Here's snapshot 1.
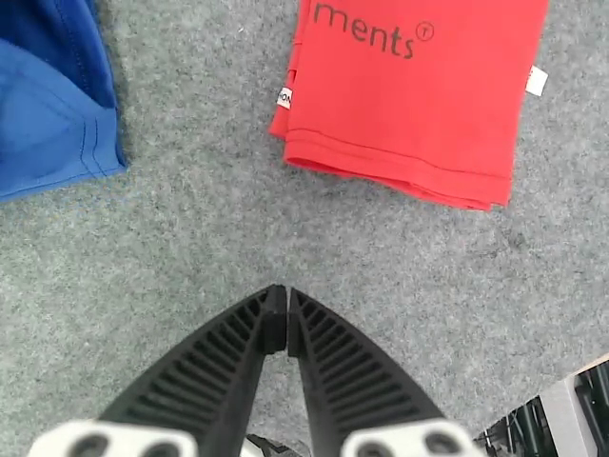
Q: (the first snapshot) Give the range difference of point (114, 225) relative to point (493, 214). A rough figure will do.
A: -4 cm
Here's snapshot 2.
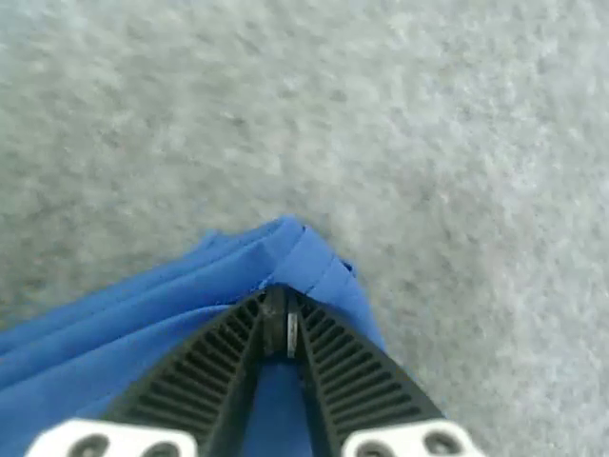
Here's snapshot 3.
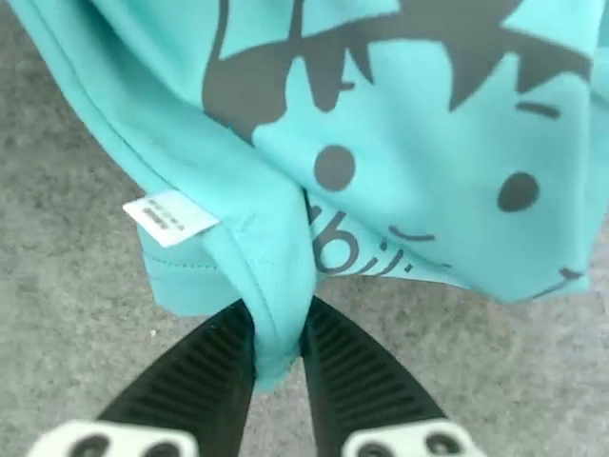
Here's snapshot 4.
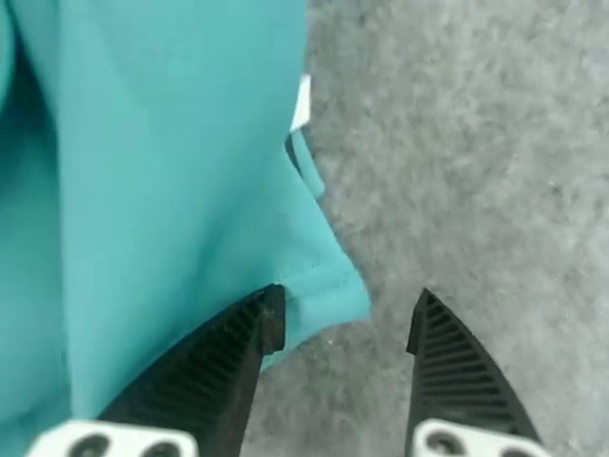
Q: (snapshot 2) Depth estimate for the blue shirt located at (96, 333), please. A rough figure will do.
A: 11 cm
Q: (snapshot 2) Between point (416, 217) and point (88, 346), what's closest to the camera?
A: Point (88, 346)
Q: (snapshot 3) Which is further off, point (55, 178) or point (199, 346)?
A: Point (55, 178)
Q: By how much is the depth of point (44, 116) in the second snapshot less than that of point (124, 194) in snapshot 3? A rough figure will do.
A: 3 cm
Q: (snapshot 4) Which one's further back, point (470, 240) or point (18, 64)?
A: Point (470, 240)
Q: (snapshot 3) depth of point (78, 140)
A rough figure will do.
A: 14 cm
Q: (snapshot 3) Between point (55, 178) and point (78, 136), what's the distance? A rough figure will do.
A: 2 cm
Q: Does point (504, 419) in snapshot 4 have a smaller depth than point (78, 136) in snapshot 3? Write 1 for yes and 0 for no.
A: 1
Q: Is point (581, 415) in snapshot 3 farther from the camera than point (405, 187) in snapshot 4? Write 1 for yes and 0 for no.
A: 1
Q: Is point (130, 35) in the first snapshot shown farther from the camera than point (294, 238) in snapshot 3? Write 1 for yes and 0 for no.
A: 1
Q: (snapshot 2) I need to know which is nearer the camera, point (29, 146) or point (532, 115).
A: Point (29, 146)
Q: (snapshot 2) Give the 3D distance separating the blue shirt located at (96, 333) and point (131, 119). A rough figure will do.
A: 6 cm
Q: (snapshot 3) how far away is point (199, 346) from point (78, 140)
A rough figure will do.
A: 9 cm
